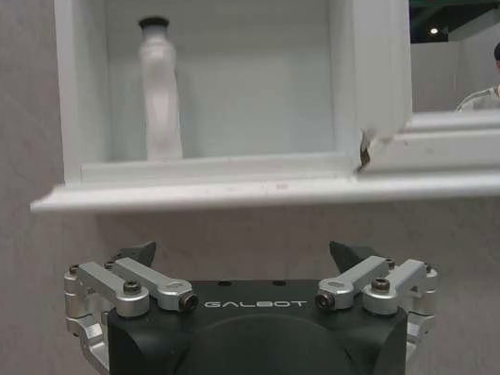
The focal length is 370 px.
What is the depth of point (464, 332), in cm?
43.6
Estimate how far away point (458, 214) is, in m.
0.43
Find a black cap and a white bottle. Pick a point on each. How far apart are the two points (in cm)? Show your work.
Black cap: at (148, 21), depth ≈ 38.6 cm
White bottle: at (157, 51), depth ≈ 37.6 cm
Gap in the image plane ≈ 3.7 cm
Depth gap = 38.6 - 37.6 = 1.0 cm
Straight-line distance = √(gap in the image plane² + depth gap²) = √(3.7² + 1.0²) = 3.8 cm
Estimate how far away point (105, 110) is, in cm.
42.2
